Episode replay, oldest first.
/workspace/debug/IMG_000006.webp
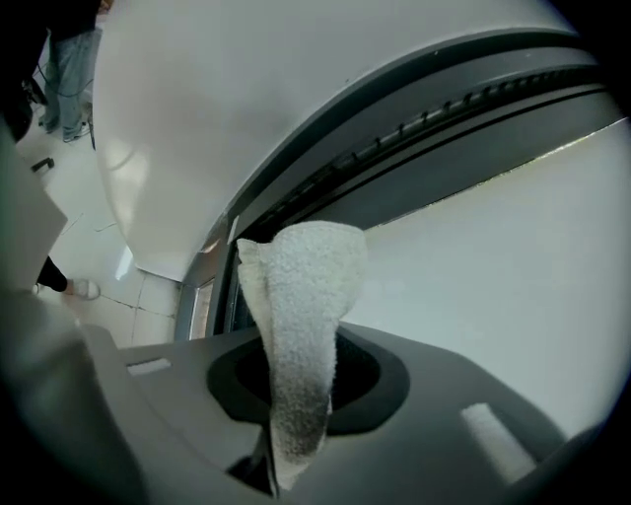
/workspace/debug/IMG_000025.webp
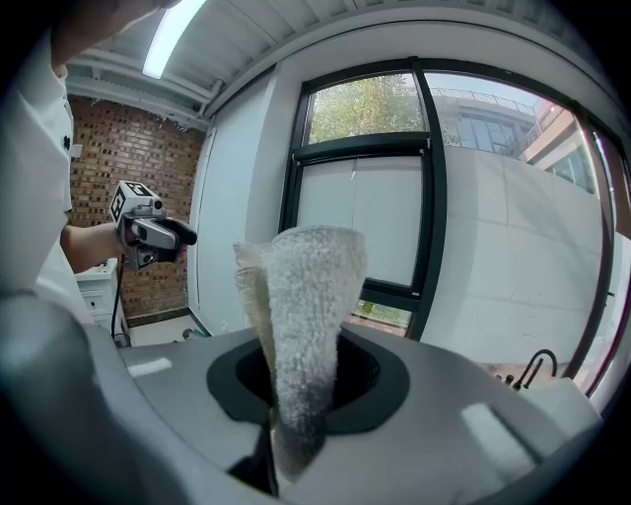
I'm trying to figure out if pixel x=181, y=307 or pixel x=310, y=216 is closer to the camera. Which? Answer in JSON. {"result": "pixel x=310, y=216"}
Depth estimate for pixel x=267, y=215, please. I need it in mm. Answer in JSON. {"result_mm": 850}
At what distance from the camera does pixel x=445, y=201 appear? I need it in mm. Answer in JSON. {"result_mm": 492}
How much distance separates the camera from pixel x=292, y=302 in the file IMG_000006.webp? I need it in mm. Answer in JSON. {"result_mm": 76}
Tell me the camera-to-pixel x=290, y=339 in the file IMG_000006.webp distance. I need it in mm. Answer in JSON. {"result_mm": 70}
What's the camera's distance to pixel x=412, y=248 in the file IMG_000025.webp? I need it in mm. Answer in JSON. {"result_mm": 593}
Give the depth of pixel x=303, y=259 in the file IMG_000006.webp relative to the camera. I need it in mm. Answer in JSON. {"result_mm": 80}
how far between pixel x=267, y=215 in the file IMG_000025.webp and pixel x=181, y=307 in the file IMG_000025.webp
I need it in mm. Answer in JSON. {"result_mm": 1539}
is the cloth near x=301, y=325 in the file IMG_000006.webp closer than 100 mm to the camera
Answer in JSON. {"result": true}
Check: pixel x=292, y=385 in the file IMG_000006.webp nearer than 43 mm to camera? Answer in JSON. {"result": false}
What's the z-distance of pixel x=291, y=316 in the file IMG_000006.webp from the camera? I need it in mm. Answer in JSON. {"result_mm": 73}
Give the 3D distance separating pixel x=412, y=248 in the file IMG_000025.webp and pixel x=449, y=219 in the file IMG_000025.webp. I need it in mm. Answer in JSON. {"result_mm": 205}
